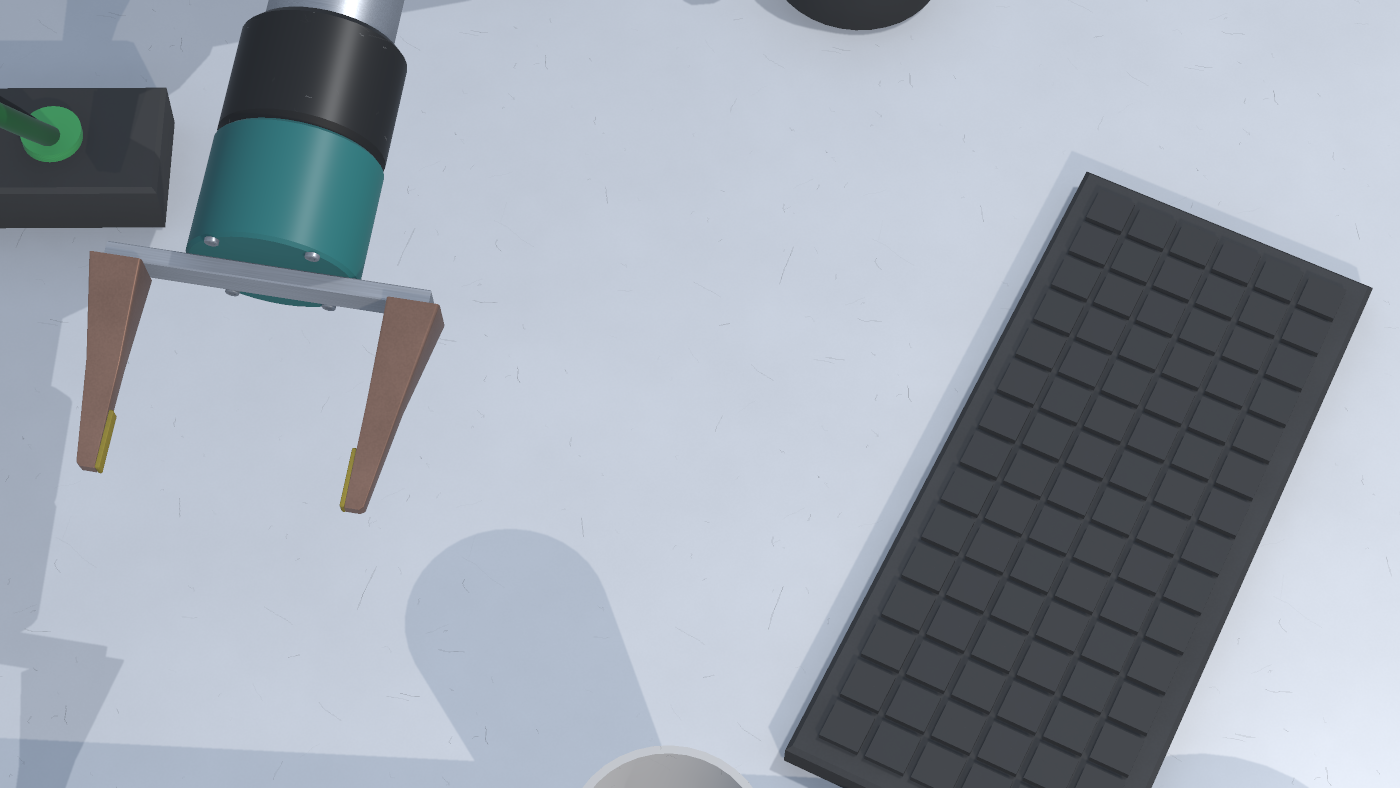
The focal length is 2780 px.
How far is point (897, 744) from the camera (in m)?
1.051
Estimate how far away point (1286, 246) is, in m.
1.191
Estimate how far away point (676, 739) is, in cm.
106.8
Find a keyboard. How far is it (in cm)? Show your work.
Position in the image: (1086, 511)
Opposite edges: (935, 461), (1236, 595)
Size in pixels = √((1236 - 935)² + (595 - 461)²) = 329 px
Physical size ≈ 13.0 cm
Distance = focal length · physical size / size in pixels = 2780 · 13.0 / 329 = 109.8 cm
